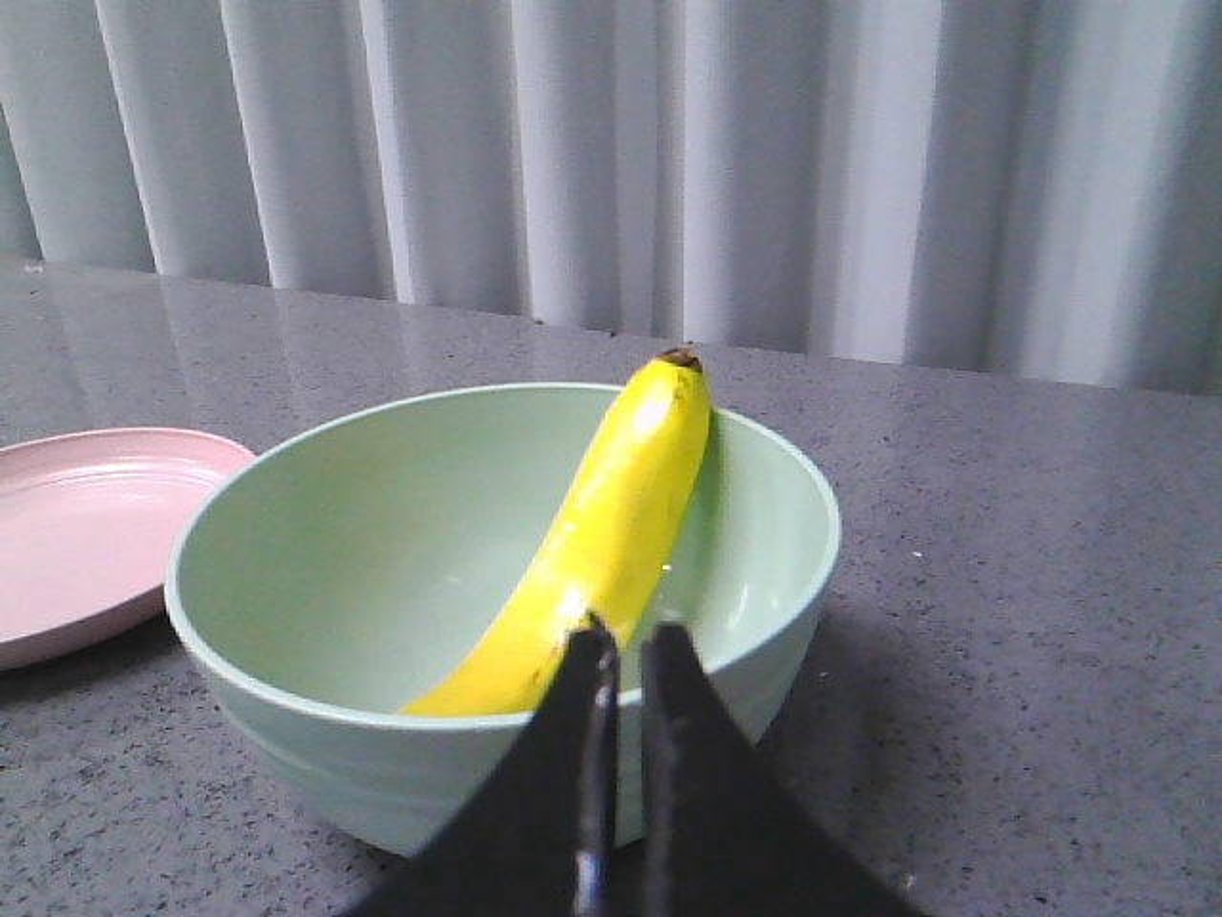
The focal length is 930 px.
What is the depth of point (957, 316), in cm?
64.5
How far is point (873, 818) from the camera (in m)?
0.293
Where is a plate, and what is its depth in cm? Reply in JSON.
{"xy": [100, 505], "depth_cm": 48.2}
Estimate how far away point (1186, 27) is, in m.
0.519
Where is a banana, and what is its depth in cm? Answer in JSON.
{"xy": [604, 549], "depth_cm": 31.4}
